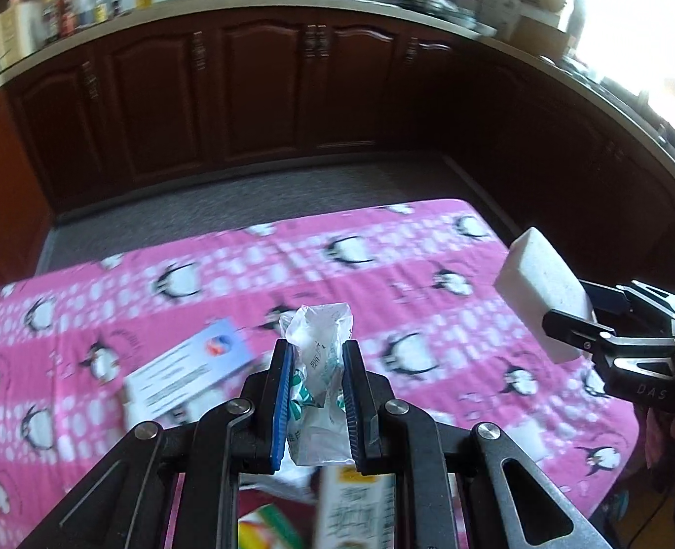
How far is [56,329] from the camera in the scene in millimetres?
220

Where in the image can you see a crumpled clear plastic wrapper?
(317,344)

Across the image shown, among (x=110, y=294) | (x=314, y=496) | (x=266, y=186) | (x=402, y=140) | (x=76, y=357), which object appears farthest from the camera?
(x=402, y=140)

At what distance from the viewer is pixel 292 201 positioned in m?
1.20

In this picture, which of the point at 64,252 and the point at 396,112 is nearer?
the point at 64,252

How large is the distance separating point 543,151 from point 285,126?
3.538 feet

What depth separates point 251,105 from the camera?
0.99 meters

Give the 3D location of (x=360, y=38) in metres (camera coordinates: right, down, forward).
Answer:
(0.108, -0.905, 0.910)

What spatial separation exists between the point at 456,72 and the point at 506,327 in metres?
1.40

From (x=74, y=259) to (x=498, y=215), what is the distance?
1.88 m

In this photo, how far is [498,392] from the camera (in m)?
0.26

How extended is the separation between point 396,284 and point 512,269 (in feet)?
0.53

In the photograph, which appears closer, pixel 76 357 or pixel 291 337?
pixel 291 337

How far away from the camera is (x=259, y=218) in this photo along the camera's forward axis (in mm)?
1119

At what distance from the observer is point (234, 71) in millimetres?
855

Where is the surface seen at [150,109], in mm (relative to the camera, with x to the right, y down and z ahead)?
(-652, -595, 814)

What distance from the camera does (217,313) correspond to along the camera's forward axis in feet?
0.89

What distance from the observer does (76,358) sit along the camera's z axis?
210mm
